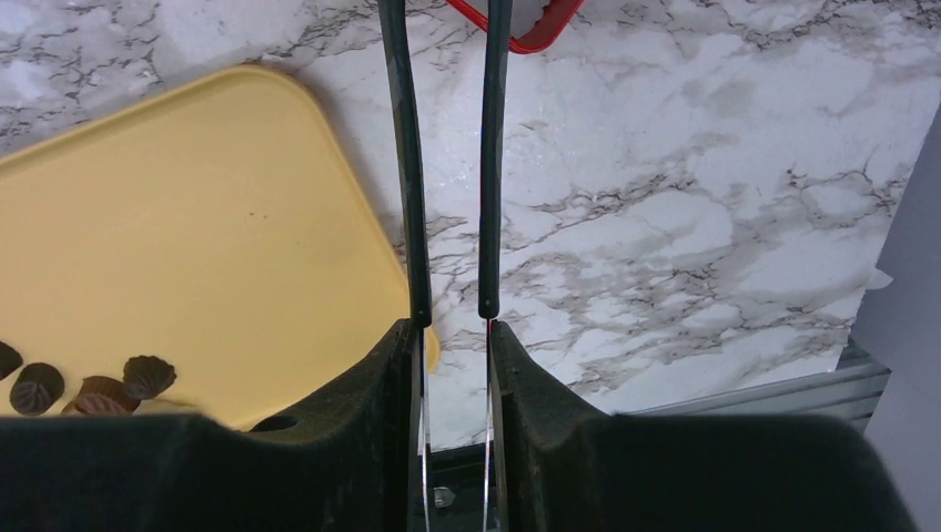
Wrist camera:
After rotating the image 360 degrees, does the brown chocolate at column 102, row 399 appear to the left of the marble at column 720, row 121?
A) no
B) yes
B
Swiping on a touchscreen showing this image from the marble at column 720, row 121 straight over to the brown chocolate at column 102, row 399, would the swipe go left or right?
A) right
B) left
B
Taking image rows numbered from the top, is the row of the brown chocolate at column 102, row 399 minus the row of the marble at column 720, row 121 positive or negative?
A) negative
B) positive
B
